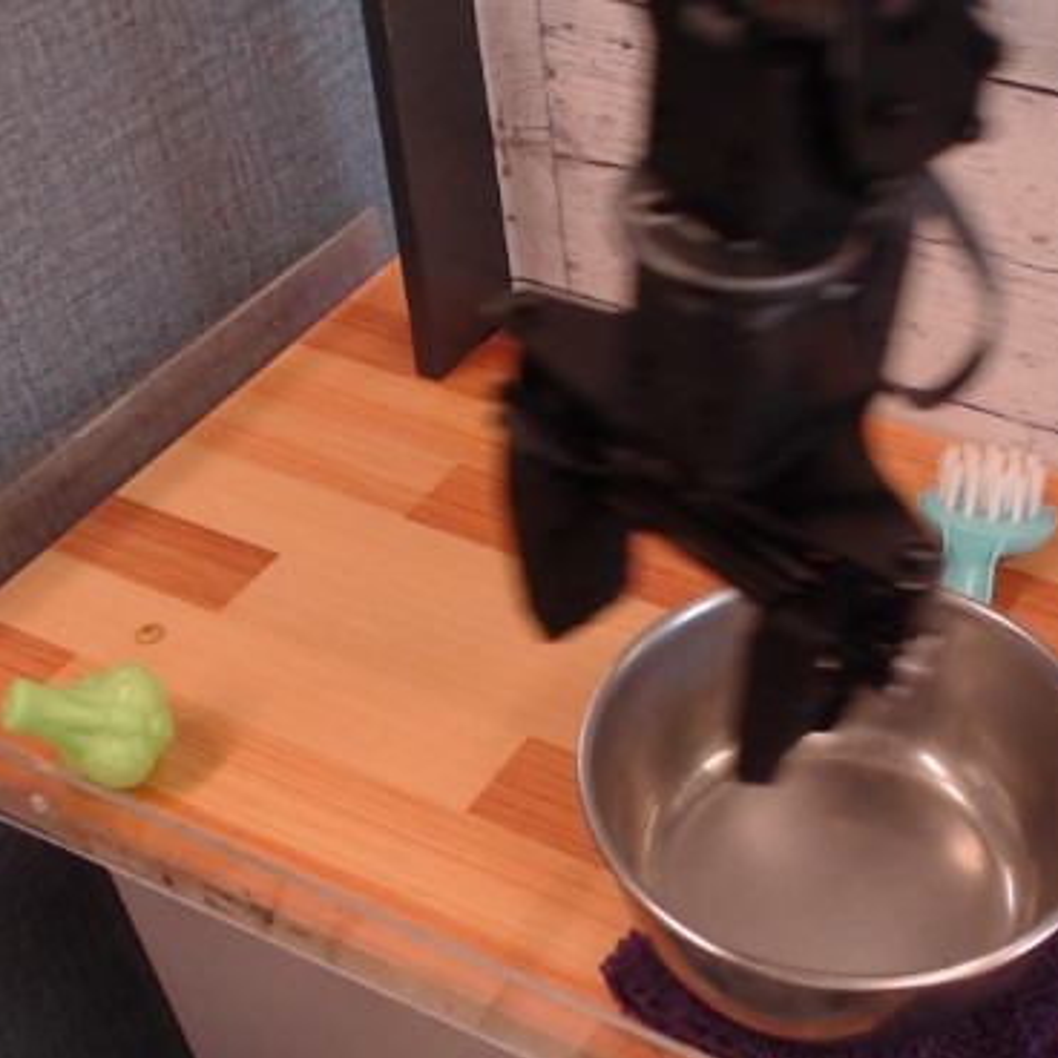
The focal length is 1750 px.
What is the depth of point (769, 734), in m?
0.33
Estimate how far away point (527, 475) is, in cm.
33.8
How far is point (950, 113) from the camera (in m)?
0.28
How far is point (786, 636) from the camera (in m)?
0.31
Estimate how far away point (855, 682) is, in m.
0.34
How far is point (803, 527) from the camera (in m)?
0.30
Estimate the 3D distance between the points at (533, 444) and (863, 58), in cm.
11.2
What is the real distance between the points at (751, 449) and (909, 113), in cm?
6.4
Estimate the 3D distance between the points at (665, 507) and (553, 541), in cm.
2.9
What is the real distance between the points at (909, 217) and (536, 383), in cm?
8.1
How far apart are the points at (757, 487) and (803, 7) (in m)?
0.08
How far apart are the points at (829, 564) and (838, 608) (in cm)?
0.8
